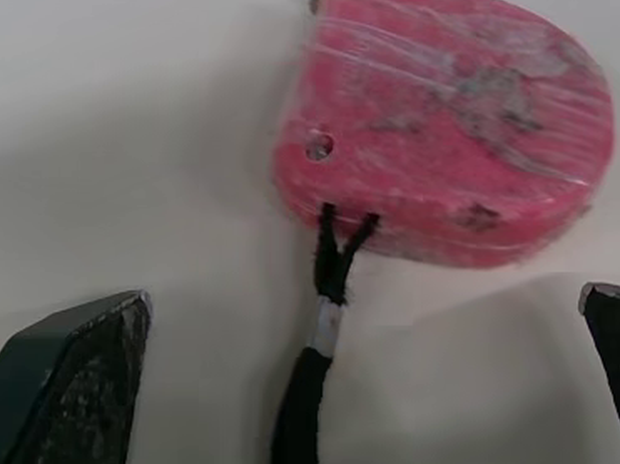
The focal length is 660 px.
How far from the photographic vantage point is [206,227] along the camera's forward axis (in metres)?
0.113

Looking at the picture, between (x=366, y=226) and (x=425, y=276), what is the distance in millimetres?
15

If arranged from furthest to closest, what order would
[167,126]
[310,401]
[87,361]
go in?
[167,126]
[310,401]
[87,361]

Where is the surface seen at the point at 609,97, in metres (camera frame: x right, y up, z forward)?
(0.051, 0.023, 0.113)

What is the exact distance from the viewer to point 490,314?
0.109 m

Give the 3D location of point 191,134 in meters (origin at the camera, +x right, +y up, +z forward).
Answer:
(-0.022, 0.018, 0.122)

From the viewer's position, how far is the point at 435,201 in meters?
0.100

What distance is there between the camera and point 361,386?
0.101 m

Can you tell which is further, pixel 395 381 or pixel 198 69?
pixel 198 69

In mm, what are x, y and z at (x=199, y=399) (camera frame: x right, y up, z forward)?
(-16, -25, 98)

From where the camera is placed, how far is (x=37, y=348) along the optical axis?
7.1cm

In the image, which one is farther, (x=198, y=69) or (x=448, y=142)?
(x=198, y=69)

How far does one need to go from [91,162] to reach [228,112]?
2.6cm

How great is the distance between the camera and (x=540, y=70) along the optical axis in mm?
114

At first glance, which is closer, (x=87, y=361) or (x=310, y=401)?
(x=87, y=361)

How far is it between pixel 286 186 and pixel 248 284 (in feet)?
0.056

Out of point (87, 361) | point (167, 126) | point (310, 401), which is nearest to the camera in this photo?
point (87, 361)

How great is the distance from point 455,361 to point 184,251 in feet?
0.155

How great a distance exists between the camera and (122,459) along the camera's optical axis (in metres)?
0.083

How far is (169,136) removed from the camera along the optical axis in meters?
0.122

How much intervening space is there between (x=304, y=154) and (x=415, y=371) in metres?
0.038

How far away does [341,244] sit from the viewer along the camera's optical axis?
0.350ft
